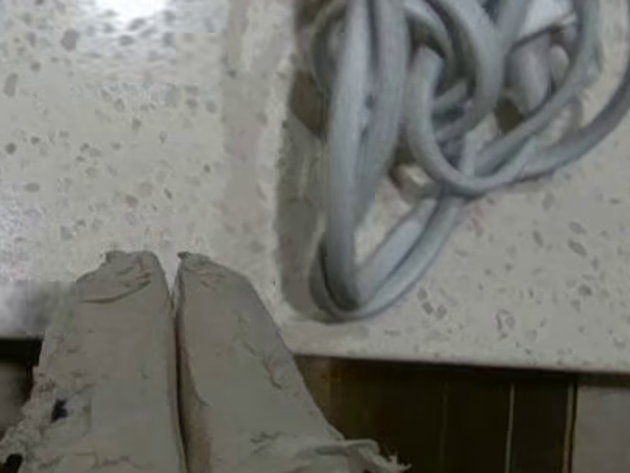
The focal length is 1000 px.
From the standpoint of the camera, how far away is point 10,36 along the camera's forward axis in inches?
9.57

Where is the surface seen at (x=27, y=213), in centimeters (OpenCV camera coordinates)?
(-7.0, -0.6, 24.0)

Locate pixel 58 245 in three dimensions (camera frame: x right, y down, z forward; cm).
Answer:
(-6.3, 0.2, 24.2)

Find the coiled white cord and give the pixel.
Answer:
(450,49)

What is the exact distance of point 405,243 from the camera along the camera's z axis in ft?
0.871

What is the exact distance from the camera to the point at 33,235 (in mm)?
240

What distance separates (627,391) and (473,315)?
0.331m

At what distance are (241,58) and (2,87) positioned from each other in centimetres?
6.1

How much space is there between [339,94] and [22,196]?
3.28 inches

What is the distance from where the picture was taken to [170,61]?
0.842 feet

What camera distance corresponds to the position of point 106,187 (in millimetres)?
248

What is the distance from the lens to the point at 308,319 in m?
0.262

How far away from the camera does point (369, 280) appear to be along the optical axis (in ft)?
0.846

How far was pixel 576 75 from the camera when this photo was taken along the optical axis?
0.891ft

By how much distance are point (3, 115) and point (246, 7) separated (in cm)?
6.8
